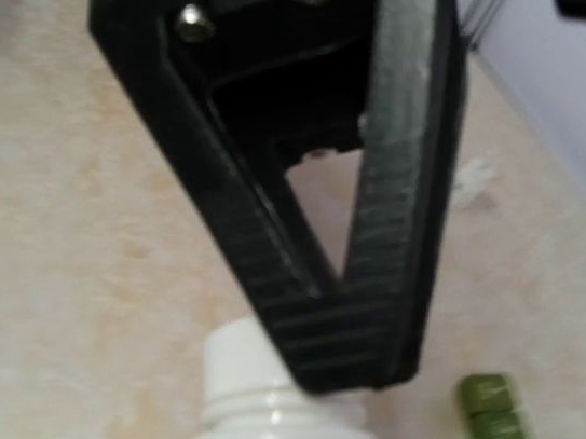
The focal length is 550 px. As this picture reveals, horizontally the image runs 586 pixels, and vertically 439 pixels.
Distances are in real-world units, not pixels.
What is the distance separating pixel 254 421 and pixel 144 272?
0.298 meters

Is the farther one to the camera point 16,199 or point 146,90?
point 16,199

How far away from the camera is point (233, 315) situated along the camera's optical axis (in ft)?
1.200

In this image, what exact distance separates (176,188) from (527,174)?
1.416 feet

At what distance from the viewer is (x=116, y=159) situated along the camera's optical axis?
0.420 m

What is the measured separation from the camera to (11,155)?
385 millimetres

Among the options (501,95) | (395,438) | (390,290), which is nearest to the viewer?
(390,290)

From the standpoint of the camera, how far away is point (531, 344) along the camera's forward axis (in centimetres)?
44.6

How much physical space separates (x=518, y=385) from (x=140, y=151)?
0.356m

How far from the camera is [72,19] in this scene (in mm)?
524

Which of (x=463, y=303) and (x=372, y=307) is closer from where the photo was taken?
(x=372, y=307)

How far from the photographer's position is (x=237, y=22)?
87 mm

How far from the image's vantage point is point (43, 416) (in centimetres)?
27.8

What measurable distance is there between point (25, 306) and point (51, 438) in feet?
0.279

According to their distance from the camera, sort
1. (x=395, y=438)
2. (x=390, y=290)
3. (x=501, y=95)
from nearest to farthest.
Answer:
1. (x=390, y=290)
2. (x=395, y=438)
3. (x=501, y=95)

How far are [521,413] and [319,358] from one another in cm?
38.0

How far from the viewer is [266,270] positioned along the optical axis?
8.3cm

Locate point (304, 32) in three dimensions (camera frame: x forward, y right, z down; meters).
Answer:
(0.090, 0.002, -0.031)

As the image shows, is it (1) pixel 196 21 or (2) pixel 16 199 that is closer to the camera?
(1) pixel 196 21

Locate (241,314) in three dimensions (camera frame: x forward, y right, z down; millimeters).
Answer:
(369, -35, 64)

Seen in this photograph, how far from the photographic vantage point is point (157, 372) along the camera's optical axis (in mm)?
320

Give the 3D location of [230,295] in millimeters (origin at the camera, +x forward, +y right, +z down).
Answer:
(376, -43, 52)

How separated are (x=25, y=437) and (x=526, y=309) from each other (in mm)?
412
